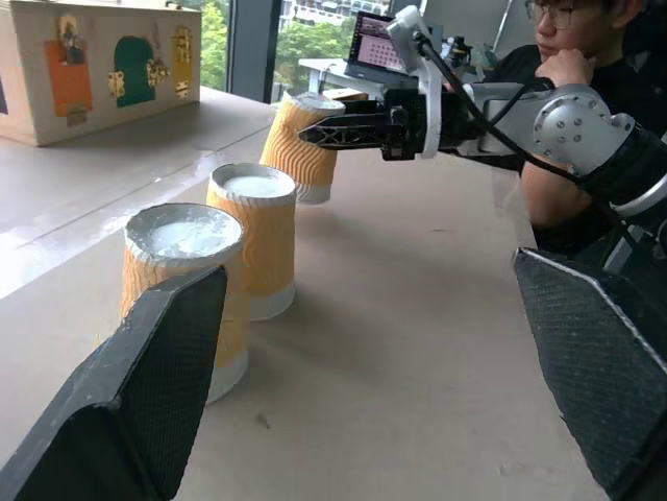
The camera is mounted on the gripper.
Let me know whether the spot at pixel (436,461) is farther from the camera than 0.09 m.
Yes
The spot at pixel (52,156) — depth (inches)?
It's about 16.5 in away.
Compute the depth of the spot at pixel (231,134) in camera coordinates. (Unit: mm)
Roughly 578 mm from the viewpoint.
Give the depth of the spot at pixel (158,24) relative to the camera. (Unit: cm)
Somewhere near 53.3 cm.
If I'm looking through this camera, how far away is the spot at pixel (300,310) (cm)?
Somewhere near 29.4 cm.
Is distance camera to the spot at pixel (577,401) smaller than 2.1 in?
No
